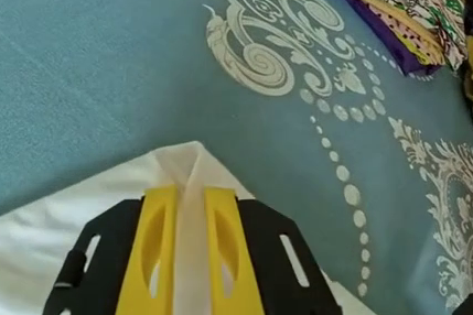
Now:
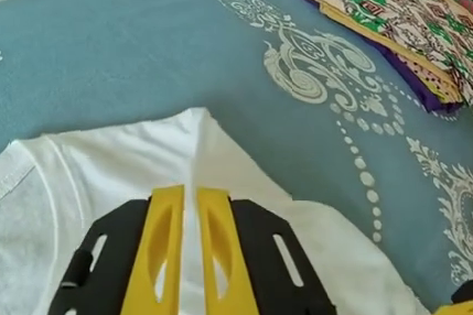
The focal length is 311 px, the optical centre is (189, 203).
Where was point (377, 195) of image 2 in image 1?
[364, 215]
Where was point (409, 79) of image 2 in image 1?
[383, 36]
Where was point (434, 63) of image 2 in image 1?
[417, 20]
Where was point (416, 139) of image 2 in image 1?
[398, 118]
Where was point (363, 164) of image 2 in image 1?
[346, 174]
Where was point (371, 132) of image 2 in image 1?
[350, 122]
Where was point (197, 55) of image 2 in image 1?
[113, 47]
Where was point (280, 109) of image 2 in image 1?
[238, 116]
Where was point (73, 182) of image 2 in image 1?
out of view
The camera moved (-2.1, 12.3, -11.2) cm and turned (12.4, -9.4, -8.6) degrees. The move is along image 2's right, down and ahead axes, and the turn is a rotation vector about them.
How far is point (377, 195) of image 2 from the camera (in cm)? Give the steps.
Same point in image 1: (364, 215)
Lens distortion: too large to triangulate
Estimated depth ≈ 38.6 cm
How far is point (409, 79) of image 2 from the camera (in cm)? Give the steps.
Same point in image 1: (383, 36)
Lens distortion: too large to triangulate
Estimated depth ≈ 54.9 cm
